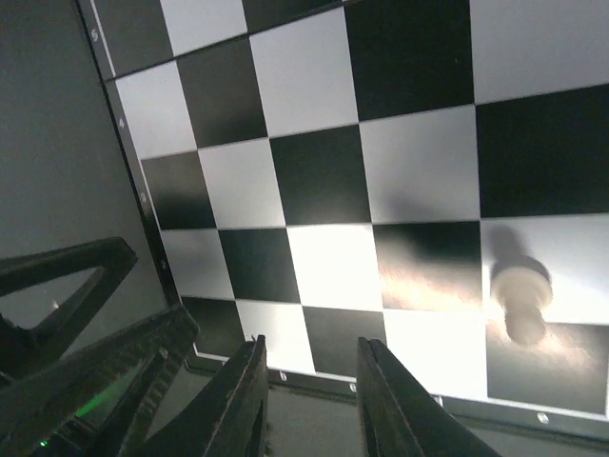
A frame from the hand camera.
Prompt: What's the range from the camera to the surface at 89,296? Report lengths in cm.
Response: 16.7 centimetres

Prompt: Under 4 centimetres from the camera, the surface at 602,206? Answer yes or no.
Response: No

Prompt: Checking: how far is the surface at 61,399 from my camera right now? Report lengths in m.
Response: 0.098 metres

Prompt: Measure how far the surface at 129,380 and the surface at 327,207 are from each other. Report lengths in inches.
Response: 8.0 inches

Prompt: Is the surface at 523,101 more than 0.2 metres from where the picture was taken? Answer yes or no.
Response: No

